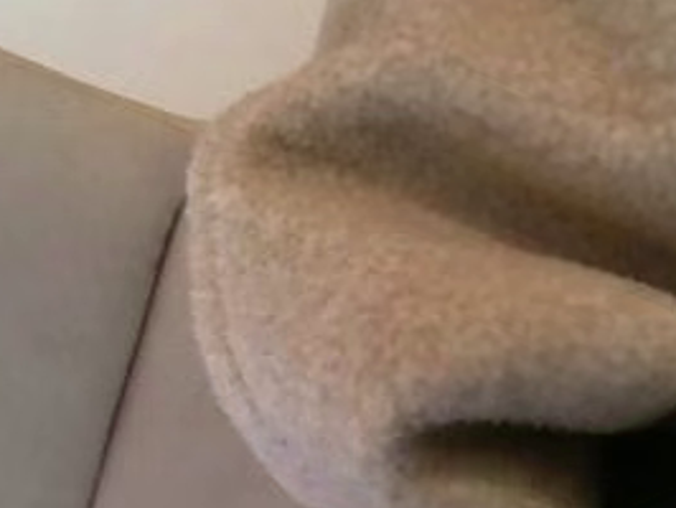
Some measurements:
The picture puts point (458,24) at a depth of 0.084 m.
The depth of point (476,39) is 0.082 m.
Looking through the camera, point (8,168) is about 0.643 m away.
The camera is separated from point (156,240) by 0.676 m.
The camera sees point (537,110) at a depth of 0.077 m.
